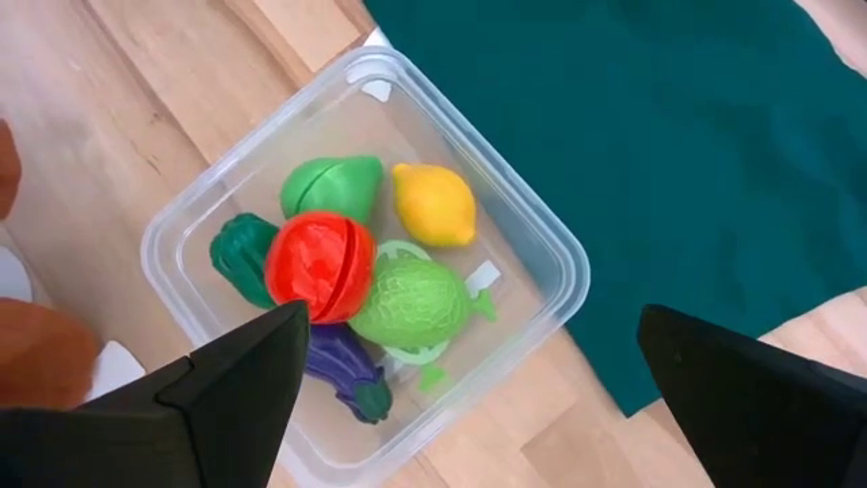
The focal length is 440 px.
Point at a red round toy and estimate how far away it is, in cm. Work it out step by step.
Position in the image: (323, 248)
Endpoints: (274, 242), (369, 290)
Span in pixels = √((369 - 274)² + (290 - 242)²) = 106 px
Actual span ≈ 4.8 cm
Depth = focal length × actual span / span in pixels = 440 × 4.8 / 106 = 19.9 cm
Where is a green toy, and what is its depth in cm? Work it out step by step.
Position in the image: (332, 183)
Endpoints: (284, 185), (378, 190)
Span in pixels = √((378 - 284)² + (190 - 185)²) = 94 px
Actual span ≈ 5.2 cm
Depth = focal length × actual span / span in pixels = 440 × 5.2 / 94 = 24.3 cm
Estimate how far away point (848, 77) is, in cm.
26.0
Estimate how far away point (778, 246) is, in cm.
25.6
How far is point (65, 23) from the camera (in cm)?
31.8
